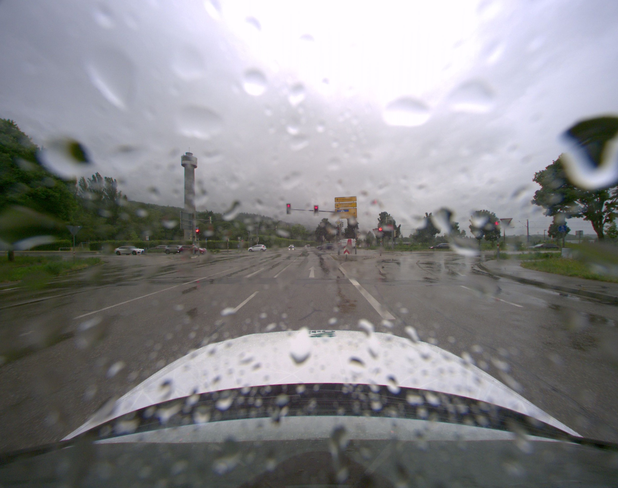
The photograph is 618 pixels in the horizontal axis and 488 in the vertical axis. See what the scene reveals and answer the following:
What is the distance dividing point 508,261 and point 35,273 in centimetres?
2995

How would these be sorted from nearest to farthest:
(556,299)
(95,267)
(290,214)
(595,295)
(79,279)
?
(556,299) < (595,295) < (79,279) < (95,267) < (290,214)

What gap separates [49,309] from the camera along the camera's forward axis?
5704 millimetres

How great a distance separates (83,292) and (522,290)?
1480 centimetres

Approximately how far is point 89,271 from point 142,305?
17.4 metres

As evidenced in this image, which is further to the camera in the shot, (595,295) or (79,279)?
(79,279)

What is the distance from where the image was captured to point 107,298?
667 cm

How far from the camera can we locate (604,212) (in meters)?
18.9

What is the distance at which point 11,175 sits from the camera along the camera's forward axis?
17.3m

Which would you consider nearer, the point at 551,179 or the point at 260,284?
the point at 260,284

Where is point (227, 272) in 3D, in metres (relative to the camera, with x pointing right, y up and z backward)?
(-4.56, -1.57, -12.25)

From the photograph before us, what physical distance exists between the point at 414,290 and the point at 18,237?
40.2 m

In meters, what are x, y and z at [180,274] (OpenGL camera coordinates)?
(-7.01, -1.64, -12.18)

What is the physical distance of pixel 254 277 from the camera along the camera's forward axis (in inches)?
390

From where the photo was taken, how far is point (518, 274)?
35.9ft

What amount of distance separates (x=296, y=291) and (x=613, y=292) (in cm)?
929

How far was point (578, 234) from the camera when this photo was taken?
163 ft

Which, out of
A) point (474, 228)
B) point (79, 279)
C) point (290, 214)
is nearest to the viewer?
point (79, 279)

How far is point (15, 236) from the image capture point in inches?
1002

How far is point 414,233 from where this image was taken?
73.0m

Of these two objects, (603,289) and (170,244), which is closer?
(603,289)

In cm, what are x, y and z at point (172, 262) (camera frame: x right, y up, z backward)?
(-1292, -181, -2122)

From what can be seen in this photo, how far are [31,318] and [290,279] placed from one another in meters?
7.02
